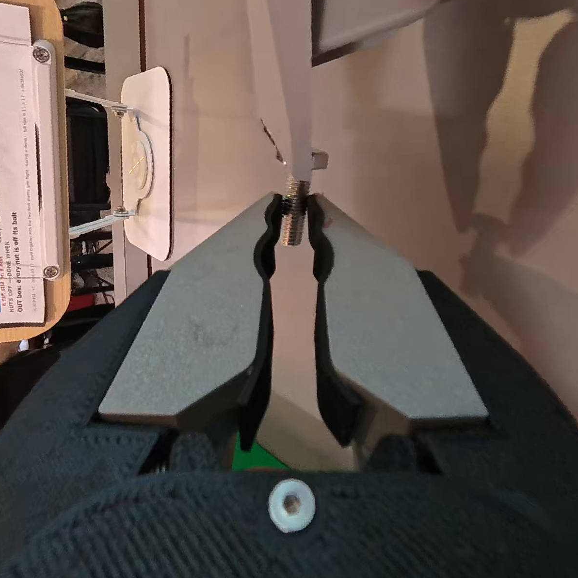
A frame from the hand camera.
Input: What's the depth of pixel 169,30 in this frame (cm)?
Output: 38.8cm
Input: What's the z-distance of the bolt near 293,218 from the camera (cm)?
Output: 14.0cm
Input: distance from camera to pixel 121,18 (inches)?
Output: 19.3in
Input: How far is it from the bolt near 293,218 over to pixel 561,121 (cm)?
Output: 11.4cm
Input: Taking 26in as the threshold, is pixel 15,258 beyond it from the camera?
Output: no
